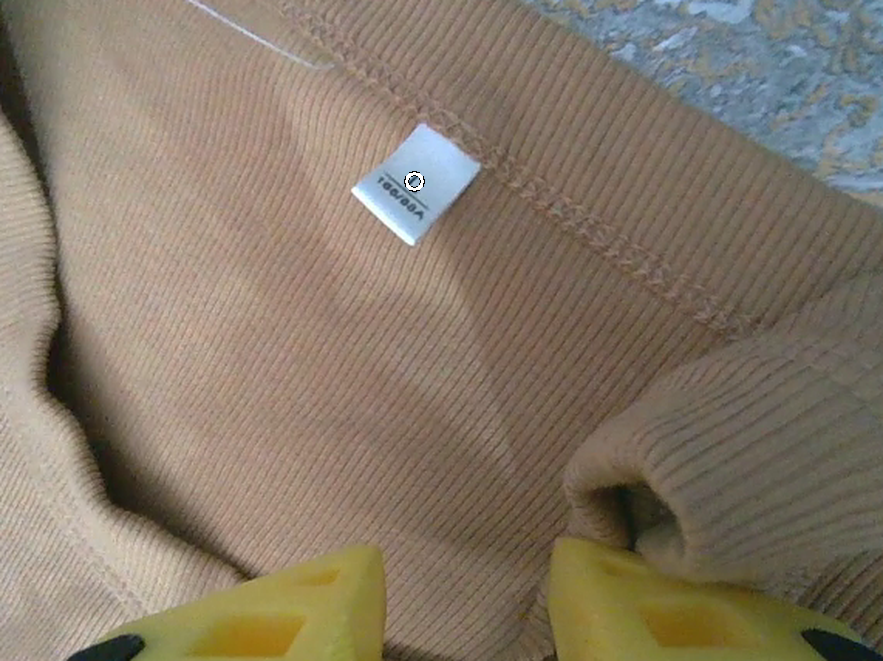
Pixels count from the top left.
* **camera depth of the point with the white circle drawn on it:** 8.8 centimeters.
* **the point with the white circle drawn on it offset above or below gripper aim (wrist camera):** Up: 5.5 centimeters.
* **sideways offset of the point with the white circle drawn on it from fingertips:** Left: 0.8 centimeters.
